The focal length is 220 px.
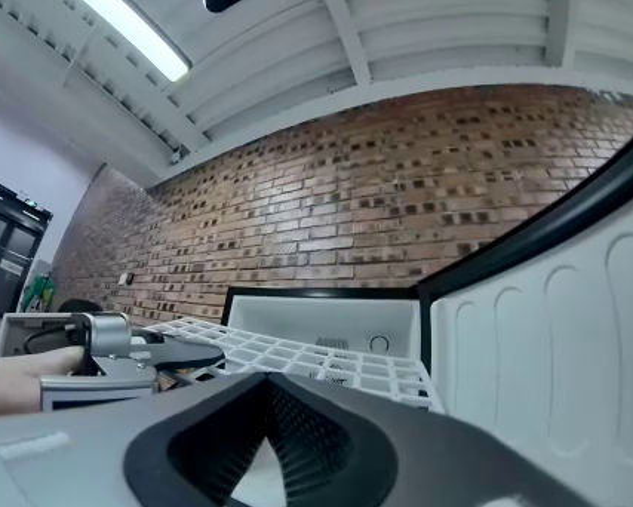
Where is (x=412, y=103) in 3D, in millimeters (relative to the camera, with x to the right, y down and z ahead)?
(566, -831, 1119)

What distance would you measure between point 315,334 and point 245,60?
1.87 metres

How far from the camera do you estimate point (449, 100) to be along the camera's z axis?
1.04 metres

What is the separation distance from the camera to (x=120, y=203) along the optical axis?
2123 millimetres

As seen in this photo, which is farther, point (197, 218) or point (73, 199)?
point (73, 199)

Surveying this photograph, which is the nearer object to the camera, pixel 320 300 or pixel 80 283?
pixel 320 300

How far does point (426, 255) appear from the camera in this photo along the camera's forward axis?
77.3cm

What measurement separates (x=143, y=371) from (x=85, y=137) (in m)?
2.61

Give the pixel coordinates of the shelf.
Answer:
[312,355]

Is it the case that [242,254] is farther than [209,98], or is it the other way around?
[209,98]

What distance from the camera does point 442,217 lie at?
81.1 centimetres

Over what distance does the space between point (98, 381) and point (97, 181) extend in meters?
6.48

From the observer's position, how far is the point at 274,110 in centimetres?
171.7

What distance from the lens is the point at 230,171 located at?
4.630 feet

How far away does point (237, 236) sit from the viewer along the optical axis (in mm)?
1112

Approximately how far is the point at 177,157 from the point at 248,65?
1.12 m

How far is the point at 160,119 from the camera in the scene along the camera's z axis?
1545 mm

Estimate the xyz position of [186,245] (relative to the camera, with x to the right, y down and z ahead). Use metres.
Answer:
(-0.813, -0.059, 1.242)
